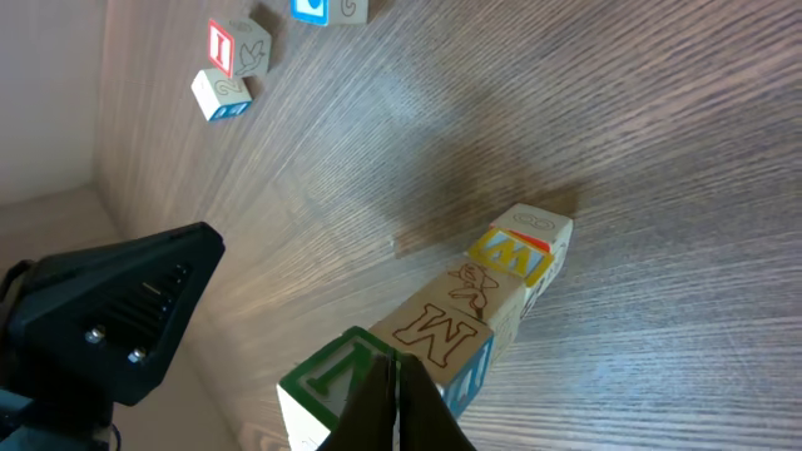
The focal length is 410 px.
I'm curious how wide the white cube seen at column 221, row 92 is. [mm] 39 millimetres.
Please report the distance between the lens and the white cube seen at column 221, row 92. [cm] 31.1 centimetres.
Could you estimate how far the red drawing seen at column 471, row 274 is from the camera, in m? 0.155 metres.
